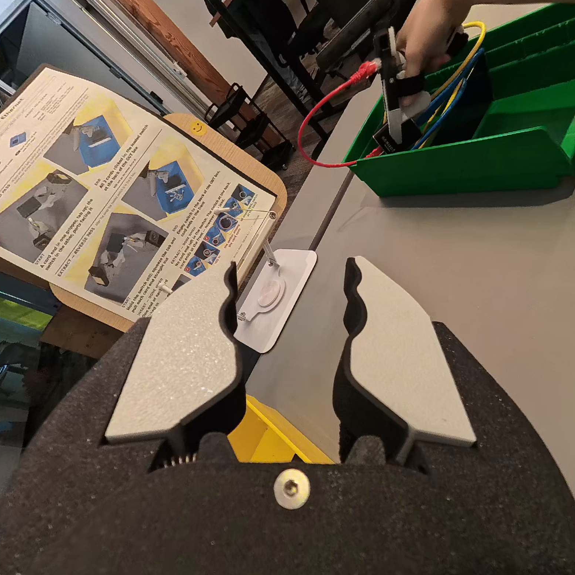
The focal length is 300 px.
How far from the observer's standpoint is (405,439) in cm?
6.2

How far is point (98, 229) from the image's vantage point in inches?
16.79

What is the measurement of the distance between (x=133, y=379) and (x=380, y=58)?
0.487 m

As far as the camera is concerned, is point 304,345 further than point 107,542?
Yes

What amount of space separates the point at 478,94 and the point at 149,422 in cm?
59.5

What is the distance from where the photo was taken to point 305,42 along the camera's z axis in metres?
2.491

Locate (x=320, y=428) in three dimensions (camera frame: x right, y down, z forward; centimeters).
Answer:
(4.6, 19.0, 40.3)

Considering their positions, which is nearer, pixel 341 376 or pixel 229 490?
pixel 229 490

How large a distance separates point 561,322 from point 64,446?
0.379m

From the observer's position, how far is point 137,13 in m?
2.321

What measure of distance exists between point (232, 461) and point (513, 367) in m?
0.334

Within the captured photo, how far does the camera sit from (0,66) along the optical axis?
126.60 inches

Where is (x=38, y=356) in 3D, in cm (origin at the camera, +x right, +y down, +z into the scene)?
(-386.3, 106.3, 478.0)

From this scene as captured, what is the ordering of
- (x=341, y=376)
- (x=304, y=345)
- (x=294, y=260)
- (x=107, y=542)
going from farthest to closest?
(x=294, y=260)
(x=304, y=345)
(x=341, y=376)
(x=107, y=542)

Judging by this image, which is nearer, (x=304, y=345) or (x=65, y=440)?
(x=65, y=440)

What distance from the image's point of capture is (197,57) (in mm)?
2593

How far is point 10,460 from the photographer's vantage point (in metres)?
3.860

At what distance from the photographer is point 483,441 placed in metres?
0.060

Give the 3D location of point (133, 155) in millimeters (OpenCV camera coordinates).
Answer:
(-227, -197, 445)

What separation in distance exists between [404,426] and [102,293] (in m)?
0.460

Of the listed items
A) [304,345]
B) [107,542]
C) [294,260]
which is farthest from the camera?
[294,260]

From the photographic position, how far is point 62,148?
1.411 feet

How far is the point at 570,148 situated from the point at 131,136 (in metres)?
0.551
